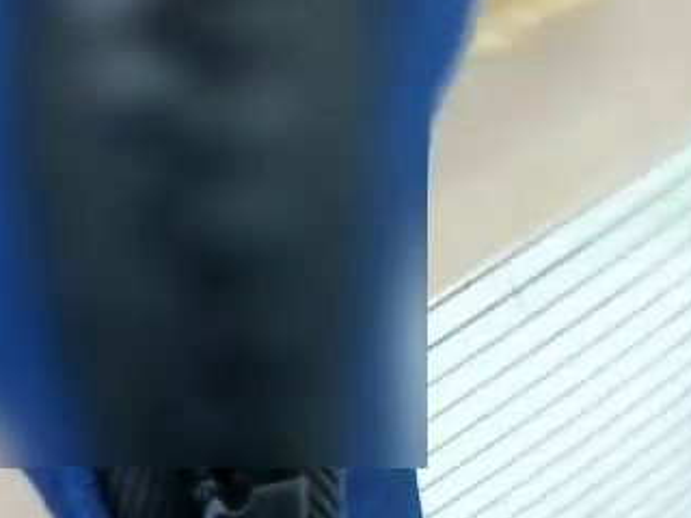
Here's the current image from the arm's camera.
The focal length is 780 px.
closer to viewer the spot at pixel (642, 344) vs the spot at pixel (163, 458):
The spot at pixel (163, 458)
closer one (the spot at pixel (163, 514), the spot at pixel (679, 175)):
The spot at pixel (163, 514)
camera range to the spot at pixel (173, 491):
6.6 cm
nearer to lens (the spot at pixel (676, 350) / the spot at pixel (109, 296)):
The spot at pixel (109, 296)
